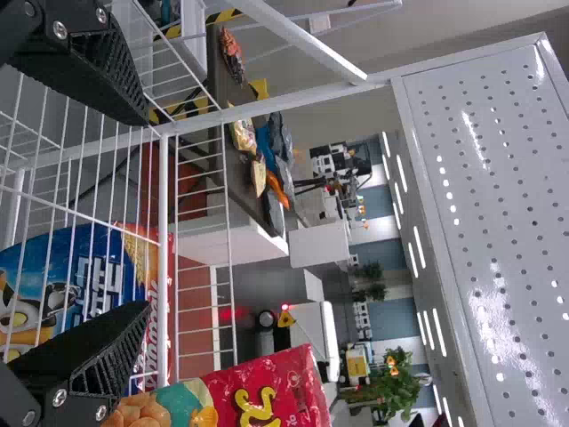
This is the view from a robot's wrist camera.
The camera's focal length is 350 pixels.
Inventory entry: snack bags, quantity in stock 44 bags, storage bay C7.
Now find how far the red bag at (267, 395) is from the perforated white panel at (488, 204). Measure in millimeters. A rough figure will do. 312
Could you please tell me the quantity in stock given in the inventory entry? 44 bags
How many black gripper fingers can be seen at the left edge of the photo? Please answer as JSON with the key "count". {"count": 2}
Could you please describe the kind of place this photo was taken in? It is an indoor room like a lab or workshop, seen sideways past a white wire rack.
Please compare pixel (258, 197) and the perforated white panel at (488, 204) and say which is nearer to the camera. perforated white panel at (488, 204)
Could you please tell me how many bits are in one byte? Eight bits
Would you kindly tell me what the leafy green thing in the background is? A plant
